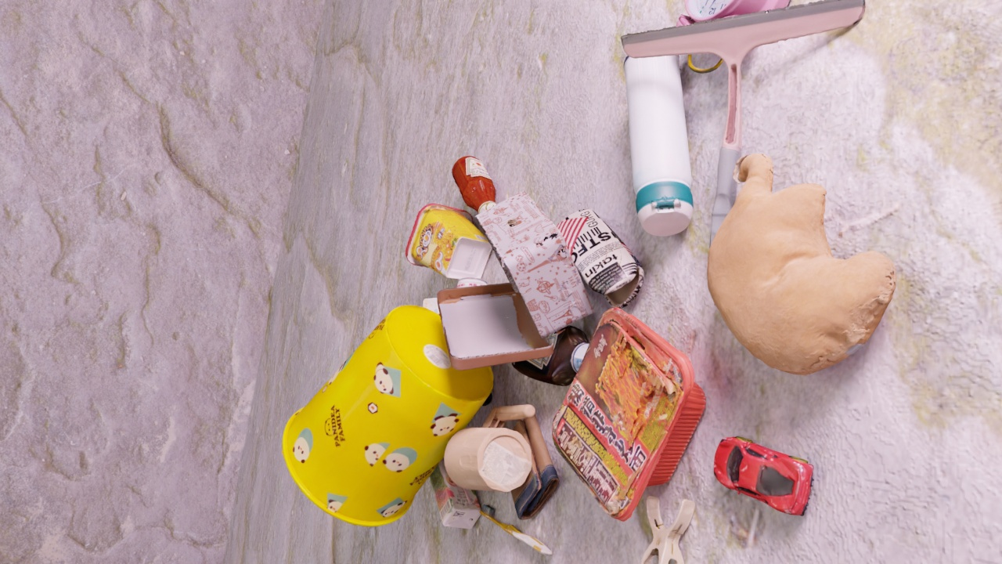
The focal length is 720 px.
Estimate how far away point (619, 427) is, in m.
0.727
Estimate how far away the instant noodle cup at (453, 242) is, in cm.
123.6
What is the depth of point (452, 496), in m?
1.085
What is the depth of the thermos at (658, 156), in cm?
82.9
